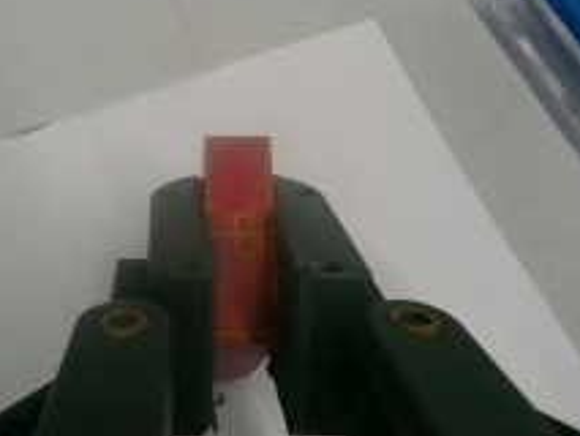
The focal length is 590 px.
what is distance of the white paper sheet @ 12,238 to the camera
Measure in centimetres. 12.4 cm
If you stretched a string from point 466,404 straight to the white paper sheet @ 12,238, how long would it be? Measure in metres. 0.101 m
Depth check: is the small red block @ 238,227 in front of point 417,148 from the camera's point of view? Yes
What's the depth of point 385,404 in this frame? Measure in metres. 0.069 m
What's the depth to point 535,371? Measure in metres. 0.133 m
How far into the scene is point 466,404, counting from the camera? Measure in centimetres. 6.3 cm
